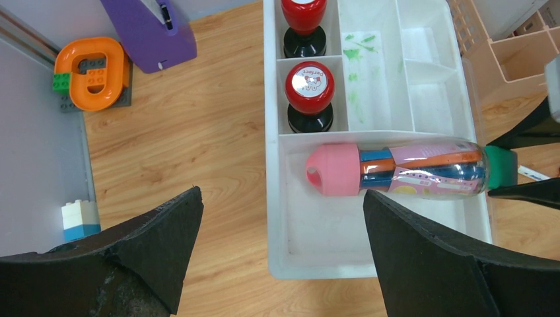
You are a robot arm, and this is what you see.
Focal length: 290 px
Q1. Is the pink cap on the gripper's line, within 3.2 centimeters? Reply YES or NO.
A1. NO.

Q2. Work out how far left or right the white tray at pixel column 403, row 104 is from the claw. Measure in cm.
A2. Right 10.4 centimeters.

Q3. Advance the TCP 20 centimeters along its approach direction: would it remain short of the white tray? Reply YES or NO.
A3. NO.

Q4. which way to nudge the arm for the purple stapler, left or right
A4. Left.

